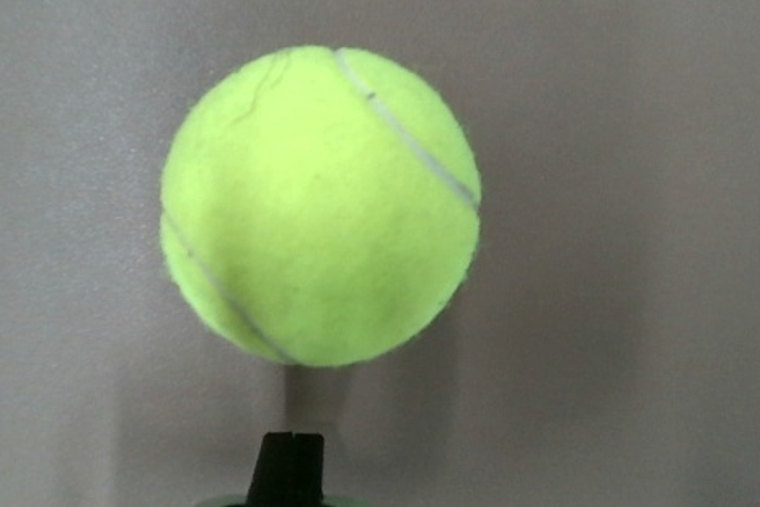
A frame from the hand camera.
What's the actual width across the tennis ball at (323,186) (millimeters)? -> 61 millimeters
